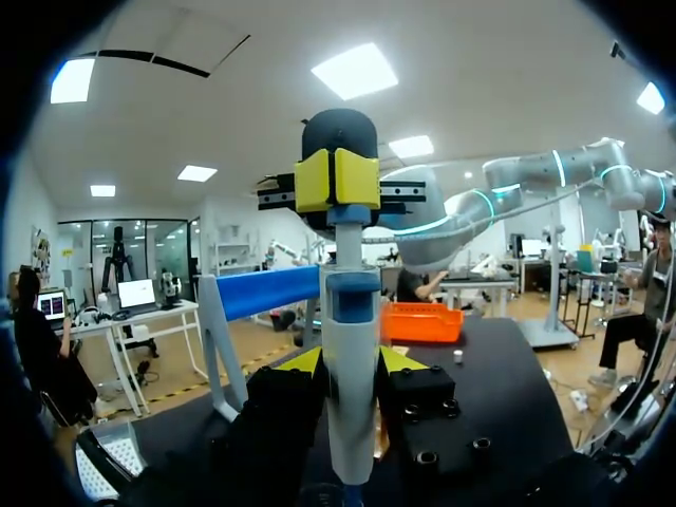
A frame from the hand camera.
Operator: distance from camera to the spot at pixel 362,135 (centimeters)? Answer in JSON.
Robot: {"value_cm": 17.2}
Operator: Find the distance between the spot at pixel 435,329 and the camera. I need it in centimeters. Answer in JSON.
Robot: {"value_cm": 62.8}
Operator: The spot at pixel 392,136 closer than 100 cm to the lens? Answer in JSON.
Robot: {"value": false}
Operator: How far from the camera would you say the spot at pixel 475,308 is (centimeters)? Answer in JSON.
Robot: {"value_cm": 242.5}
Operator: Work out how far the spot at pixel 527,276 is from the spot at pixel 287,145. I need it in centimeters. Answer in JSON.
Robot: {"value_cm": 555.7}
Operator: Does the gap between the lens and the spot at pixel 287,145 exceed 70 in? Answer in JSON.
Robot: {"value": true}
